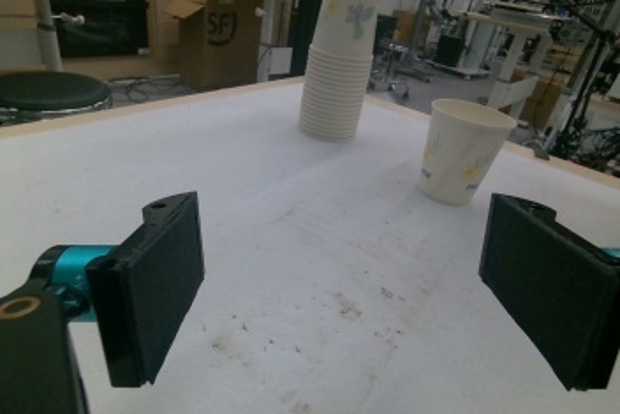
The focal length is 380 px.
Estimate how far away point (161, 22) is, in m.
2.526
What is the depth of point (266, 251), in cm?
25.9
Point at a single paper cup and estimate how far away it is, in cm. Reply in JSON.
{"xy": [462, 148], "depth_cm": 32.3}
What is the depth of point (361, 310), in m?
0.225
